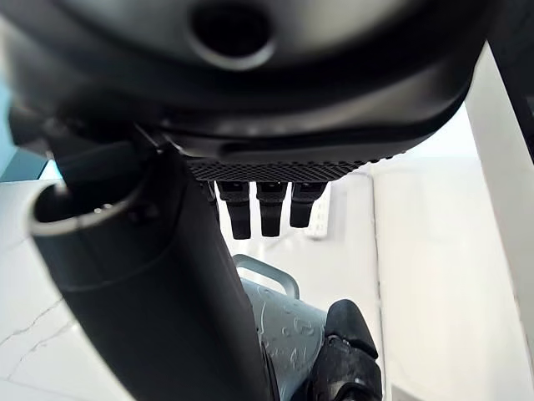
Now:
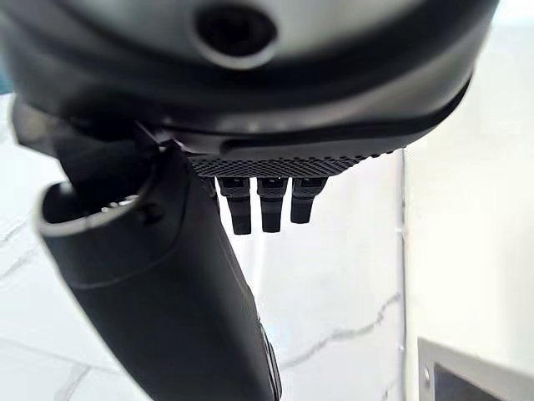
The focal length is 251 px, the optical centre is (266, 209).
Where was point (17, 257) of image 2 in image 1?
hidden
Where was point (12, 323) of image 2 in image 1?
hidden
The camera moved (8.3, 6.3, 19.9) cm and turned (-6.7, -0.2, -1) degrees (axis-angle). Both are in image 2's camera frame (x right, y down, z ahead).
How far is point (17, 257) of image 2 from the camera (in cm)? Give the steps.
Match in image 1: hidden, so can't triangulate
Depth ≈ 48.4 cm
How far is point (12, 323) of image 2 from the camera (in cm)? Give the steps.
Match in image 1: hidden, so can't triangulate
Depth ≈ 43.9 cm
